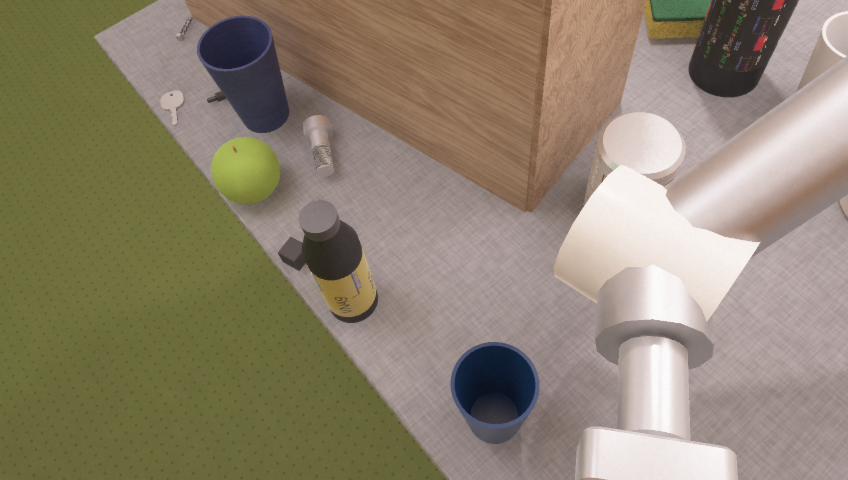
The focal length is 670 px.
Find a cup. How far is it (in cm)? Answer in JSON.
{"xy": [252, 80], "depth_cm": 68.3}
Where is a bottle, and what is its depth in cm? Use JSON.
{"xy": [337, 263], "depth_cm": 54.2}
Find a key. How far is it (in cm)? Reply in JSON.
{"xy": [173, 103], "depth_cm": 79.5}
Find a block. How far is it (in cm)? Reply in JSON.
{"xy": [292, 254], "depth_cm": 65.7}
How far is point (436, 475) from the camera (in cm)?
146.2
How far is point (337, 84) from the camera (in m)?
0.74
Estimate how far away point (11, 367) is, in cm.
167.7
